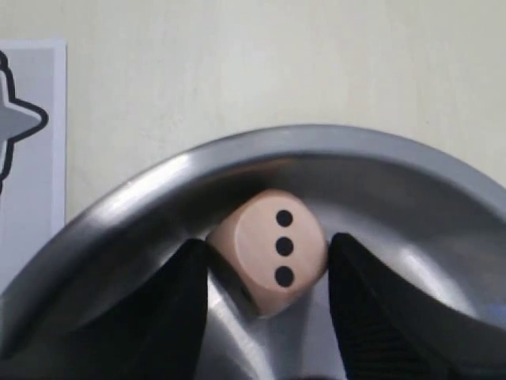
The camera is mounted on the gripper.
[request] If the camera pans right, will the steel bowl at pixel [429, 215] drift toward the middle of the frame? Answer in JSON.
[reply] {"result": "yes"}
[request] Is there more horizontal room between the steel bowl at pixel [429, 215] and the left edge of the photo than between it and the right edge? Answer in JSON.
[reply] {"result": "yes"}
